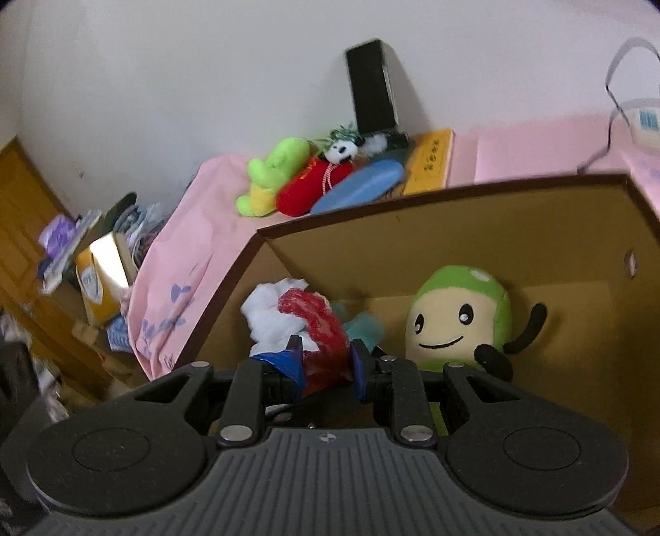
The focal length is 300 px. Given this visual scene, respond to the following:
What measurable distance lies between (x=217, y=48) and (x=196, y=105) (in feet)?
0.57

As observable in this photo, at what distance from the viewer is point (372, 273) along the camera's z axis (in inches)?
10.54

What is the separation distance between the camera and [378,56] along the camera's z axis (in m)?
0.38

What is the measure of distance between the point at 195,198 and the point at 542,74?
71.6cm

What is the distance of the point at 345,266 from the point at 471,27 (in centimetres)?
40.0

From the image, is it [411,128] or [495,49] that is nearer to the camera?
[495,49]

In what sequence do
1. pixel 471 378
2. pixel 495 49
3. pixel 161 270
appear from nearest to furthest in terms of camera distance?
pixel 471 378 → pixel 495 49 → pixel 161 270

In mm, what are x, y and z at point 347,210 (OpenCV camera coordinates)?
(14, -44, 229)

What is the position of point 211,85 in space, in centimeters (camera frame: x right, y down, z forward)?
(-25.9, -40.3, 55.5)

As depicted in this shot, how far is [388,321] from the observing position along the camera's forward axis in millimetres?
268

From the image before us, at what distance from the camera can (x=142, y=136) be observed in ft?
2.49

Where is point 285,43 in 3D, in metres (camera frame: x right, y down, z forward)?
(-0.078, -0.401, 0.435)

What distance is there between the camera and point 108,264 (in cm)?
59.8

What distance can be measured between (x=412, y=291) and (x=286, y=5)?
19.63 inches

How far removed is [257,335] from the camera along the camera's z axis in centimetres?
21.4

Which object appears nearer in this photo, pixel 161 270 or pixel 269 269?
pixel 269 269

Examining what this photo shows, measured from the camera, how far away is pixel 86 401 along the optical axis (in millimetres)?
1328

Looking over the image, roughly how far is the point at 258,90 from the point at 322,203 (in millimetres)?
330

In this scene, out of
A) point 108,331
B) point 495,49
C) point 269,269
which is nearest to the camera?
point 269,269

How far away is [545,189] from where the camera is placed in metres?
0.16

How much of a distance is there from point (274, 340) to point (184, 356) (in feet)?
0.23

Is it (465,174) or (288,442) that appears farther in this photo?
(465,174)

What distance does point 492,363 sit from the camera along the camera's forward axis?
0.431ft
